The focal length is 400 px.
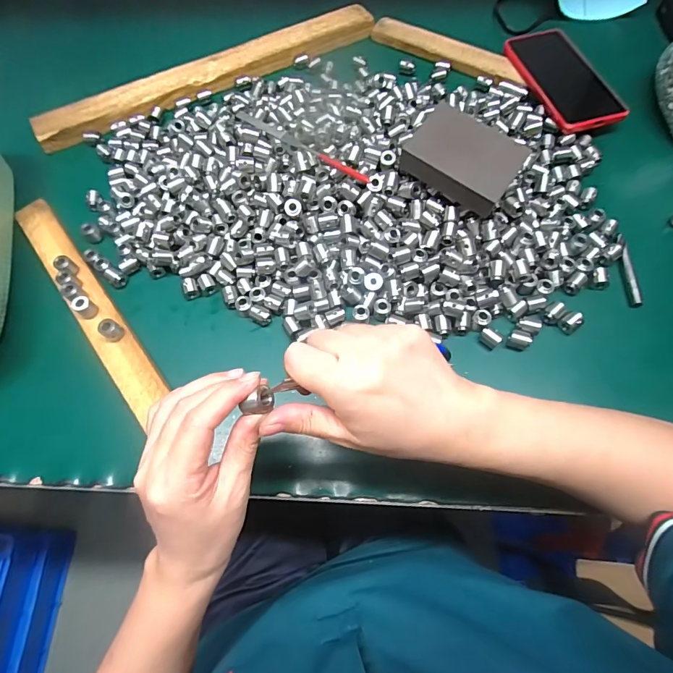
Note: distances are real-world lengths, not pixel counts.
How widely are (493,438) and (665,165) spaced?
0.456m

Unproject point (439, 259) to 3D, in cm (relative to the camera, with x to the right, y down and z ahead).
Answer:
(9.6, -7.1, 37.6)

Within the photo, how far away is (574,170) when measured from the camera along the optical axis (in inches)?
17.15

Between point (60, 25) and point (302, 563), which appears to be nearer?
point (302, 563)

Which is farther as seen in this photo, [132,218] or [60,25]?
[60,25]

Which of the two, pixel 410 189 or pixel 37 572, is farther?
pixel 37 572

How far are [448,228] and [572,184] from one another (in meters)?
0.160

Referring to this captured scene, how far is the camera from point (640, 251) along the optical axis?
53.3 centimetres

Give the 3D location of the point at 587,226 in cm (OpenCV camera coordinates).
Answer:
(25.3, -11.1, 40.9)

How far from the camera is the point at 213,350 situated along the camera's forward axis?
387mm

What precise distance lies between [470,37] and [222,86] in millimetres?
356

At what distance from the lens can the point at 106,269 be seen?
411mm

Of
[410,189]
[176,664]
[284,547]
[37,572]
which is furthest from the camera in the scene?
[37,572]

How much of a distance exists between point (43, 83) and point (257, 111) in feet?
2.266

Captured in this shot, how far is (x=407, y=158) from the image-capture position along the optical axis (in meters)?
0.374

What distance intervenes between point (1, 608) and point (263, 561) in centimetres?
72.9

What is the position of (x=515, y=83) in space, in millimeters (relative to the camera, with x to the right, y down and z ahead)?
(215, -304, 487)

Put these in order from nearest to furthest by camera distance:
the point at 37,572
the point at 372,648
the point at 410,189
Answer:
the point at 372,648
the point at 410,189
the point at 37,572

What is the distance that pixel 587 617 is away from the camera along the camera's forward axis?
0.205 m

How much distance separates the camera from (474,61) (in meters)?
0.503

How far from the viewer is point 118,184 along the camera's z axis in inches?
17.97

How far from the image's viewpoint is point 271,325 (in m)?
0.395

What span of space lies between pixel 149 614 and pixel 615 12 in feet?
2.692
